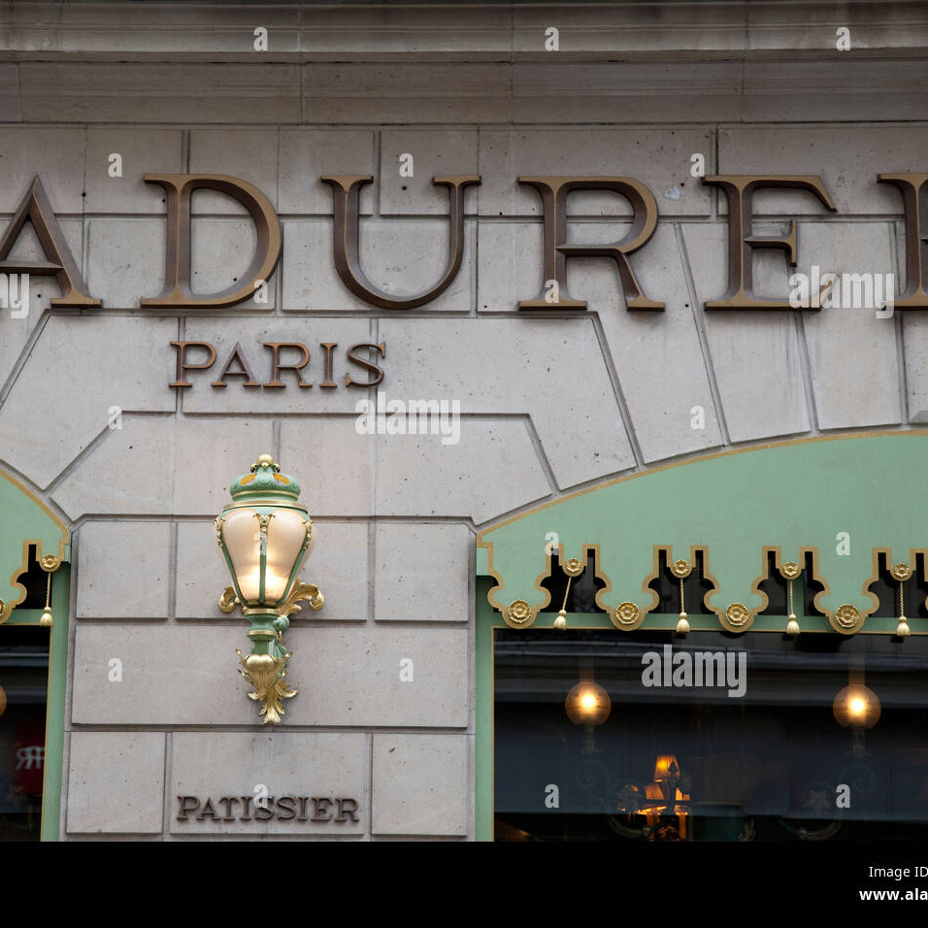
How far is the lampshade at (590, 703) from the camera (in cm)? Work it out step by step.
Edges: (564, 703), (611, 703)
True size ≈ 29.2 cm
Size in pixels = 611 − 564 = 47 px
Focal length ≈ 1760 px
Distance = focal length × true size / size in pixels = 1760 × 29.2 / 47 = 1093.4 cm
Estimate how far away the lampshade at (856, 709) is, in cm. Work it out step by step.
Edges: (832, 706), (881, 706)
True size ≈ 30.5 cm
Size in pixels = 881 − 832 = 49 px
Distance = focal length × true size / size in pixels = 1760 × 30.5 / 49 = 1095.5 cm
